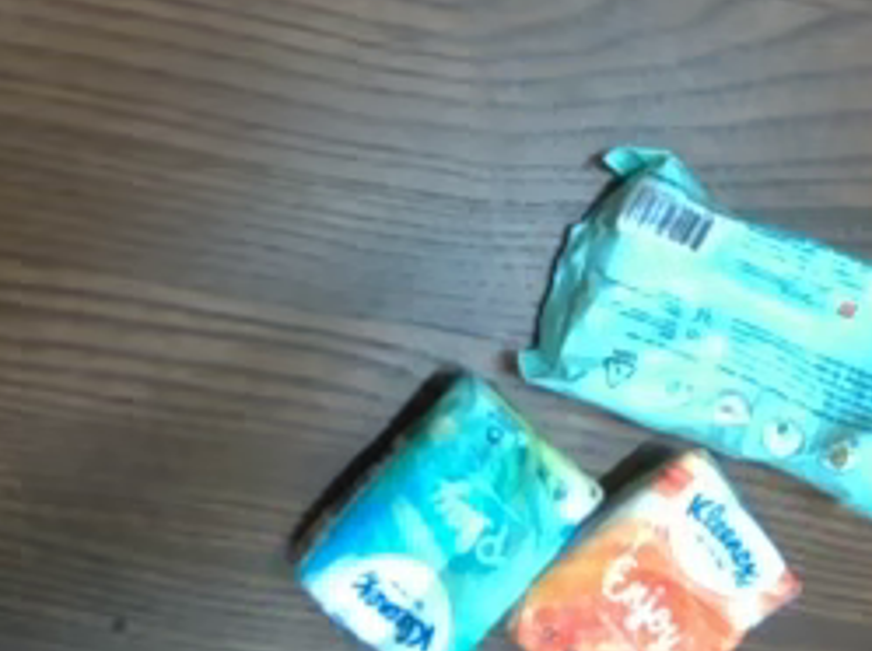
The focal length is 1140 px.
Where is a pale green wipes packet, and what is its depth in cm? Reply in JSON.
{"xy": [737, 337], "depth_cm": 33.0}
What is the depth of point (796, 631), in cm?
35.6
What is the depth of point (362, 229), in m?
0.34
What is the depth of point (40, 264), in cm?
32.0
